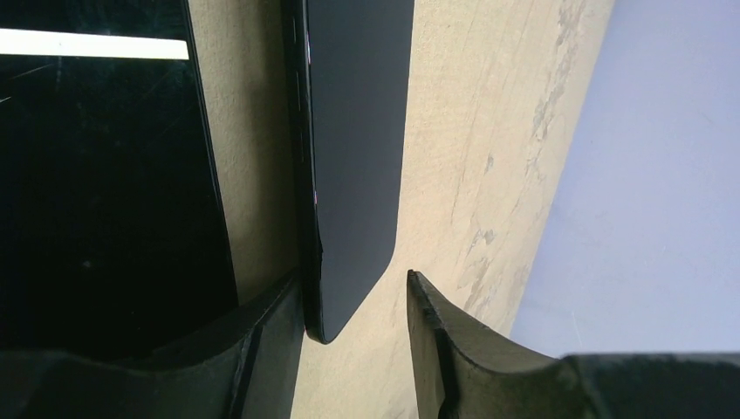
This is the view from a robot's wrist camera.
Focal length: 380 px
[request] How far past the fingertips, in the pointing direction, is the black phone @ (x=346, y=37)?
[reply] approximately 0.029 m
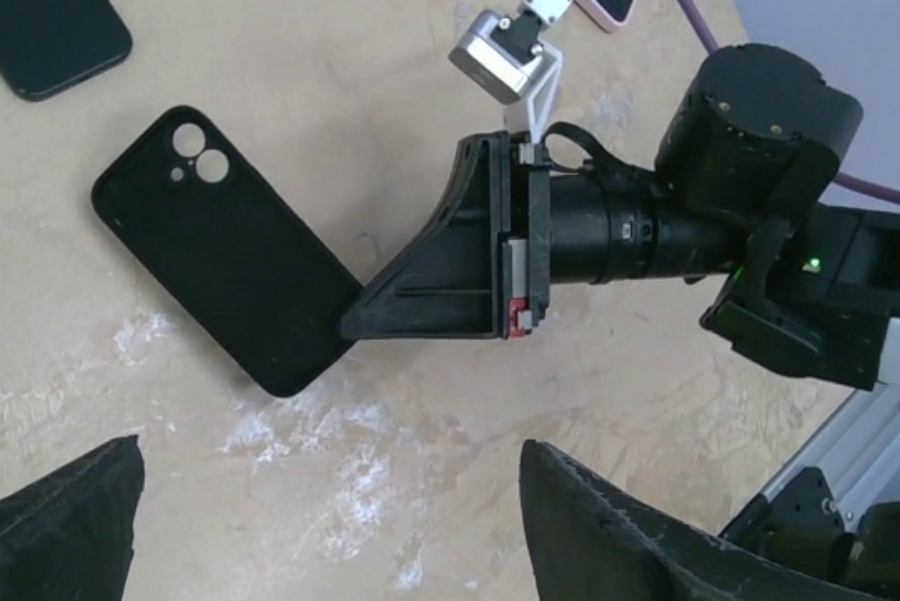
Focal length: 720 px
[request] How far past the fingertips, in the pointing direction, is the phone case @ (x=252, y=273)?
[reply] approximately 0.200 m
